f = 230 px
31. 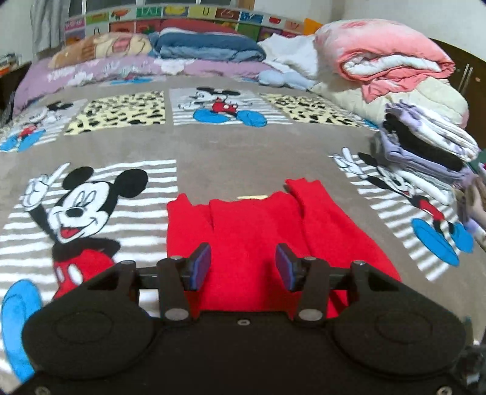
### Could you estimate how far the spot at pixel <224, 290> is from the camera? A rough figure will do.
194 mm

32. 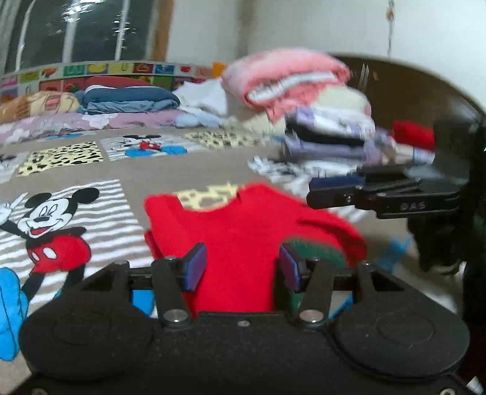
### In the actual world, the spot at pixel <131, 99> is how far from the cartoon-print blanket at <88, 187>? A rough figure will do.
889 mm

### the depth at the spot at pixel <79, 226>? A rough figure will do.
247 mm

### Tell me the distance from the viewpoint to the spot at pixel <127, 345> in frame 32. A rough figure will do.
44 mm

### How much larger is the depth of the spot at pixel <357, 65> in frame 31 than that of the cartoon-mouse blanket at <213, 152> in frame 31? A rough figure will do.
279 mm

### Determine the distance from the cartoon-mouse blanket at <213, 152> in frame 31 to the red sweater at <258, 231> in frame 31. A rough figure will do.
193 mm

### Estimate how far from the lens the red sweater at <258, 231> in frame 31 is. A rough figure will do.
251 mm

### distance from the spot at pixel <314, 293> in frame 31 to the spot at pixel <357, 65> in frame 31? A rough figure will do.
887 mm

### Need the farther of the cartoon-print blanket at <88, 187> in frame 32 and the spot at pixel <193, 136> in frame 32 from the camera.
The spot at pixel <193, 136> in frame 32

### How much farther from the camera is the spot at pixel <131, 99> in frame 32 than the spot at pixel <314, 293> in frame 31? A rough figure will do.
957 mm

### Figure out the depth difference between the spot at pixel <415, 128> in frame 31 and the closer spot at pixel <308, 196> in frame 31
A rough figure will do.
61 mm

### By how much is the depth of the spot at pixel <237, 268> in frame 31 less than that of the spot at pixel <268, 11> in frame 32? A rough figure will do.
1194 mm

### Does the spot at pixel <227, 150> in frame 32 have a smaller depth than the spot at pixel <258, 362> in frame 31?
No

